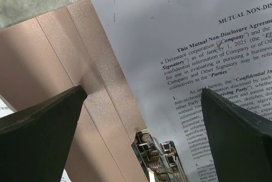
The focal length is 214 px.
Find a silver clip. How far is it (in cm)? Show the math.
Pixel: (158, 160)
Edges: (144, 172), (179, 157)
Span in the image = sqrt((179 - 144)^2 + (172 - 157)^2) = 38 px
True span: about 3.1 cm
Depth = focal length * true span / span in the image = 214 * 3.1 / 38 = 17.5 cm
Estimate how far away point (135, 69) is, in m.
0.145
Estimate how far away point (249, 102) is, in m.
0.156
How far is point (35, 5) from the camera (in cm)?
12.8
